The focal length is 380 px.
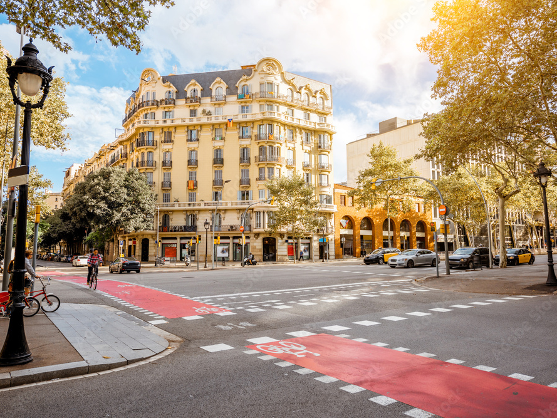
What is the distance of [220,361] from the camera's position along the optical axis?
5.79 meters

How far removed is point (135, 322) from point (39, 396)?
480 cm

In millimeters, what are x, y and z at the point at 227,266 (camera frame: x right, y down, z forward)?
(-5486, 6210, 41176)

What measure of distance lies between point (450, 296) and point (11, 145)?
27.9 m

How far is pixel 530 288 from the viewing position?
49.0 ft

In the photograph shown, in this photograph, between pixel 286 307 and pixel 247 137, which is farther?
pixel 247 137

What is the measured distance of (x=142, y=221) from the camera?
46320mm

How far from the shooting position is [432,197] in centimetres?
5052

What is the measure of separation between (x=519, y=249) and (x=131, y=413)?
124 feet

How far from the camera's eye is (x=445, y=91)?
60.1 feet

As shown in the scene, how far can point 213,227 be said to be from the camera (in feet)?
160

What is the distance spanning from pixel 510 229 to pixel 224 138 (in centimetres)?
5525

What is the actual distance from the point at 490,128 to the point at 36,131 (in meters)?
25.6

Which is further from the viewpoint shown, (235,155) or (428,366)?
(235,155)

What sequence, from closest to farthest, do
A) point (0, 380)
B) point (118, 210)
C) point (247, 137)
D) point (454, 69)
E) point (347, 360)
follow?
point (0, 380)
point (347, 360)
point (454, 69)
point (118, 210)
point (247, 137)

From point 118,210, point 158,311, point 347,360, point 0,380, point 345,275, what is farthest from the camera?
point 118,210

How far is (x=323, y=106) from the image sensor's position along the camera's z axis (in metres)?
57.2

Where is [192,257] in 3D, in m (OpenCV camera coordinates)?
(-11.57, 6.44, 50.96)

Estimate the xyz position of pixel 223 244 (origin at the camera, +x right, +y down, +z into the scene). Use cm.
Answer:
(-721, 462, 5036)

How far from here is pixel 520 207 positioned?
52.6m

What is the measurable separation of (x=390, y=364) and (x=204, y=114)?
51828 mm

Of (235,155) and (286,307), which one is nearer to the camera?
(286,307)

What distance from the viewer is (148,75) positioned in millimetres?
56515
